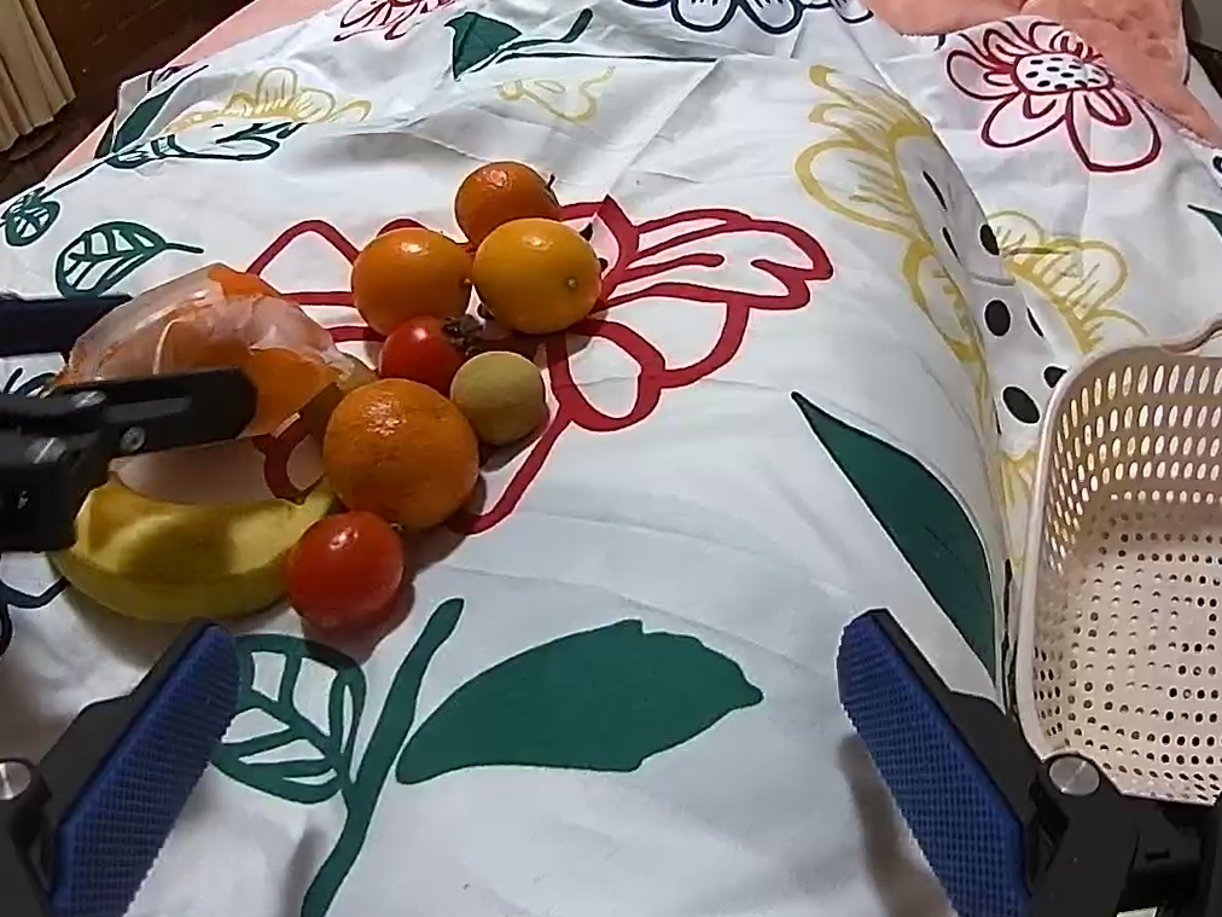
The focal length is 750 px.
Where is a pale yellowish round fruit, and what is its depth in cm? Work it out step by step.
Position in the image: (501, 398)
Edges: (475, 356), (531, 434)
Size in the image = sqrt((531 - 475)^2 + (434 - 356)^2) = 96 px
Actual size ≈ 2.7 cm
Distance from the camera = focal length * actual size / size in the image = 750 * 2.7 / 96 = 21.1 cm
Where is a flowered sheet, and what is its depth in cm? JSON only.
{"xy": [664, 881], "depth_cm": 9.9}
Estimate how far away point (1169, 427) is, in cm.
21.2
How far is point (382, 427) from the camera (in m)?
0.18
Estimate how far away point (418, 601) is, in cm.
17.0
